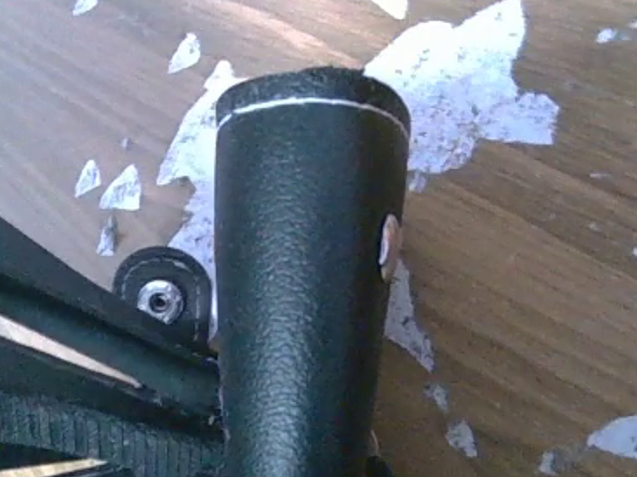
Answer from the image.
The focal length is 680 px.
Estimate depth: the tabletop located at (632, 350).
Looks like 96 millimeters.
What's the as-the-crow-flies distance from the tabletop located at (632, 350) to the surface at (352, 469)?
Around 48 millimeters, point to point.
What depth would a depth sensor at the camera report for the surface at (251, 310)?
About 69 millimeters.
